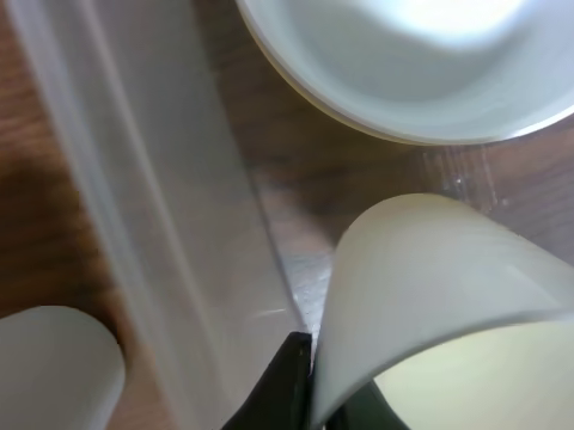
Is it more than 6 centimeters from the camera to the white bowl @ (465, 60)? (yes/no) yes
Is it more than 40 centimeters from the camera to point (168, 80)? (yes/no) no
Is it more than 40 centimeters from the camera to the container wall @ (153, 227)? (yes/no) no
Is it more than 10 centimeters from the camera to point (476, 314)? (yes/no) no
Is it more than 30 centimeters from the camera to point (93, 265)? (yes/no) no
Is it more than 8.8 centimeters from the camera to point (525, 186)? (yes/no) yes
